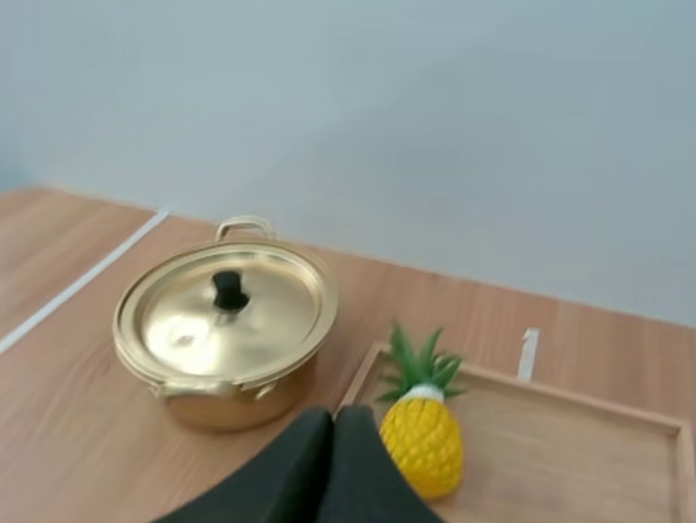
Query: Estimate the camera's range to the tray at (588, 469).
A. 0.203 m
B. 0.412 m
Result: B
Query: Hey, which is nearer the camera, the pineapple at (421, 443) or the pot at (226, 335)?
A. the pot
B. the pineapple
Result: B
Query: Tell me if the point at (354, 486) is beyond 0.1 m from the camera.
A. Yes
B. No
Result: B
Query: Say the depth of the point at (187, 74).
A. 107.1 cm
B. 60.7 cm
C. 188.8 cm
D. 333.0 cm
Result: B
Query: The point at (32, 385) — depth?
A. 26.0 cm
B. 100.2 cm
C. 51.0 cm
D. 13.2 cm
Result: C
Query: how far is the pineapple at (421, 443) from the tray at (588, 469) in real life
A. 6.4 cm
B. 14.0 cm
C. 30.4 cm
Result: B
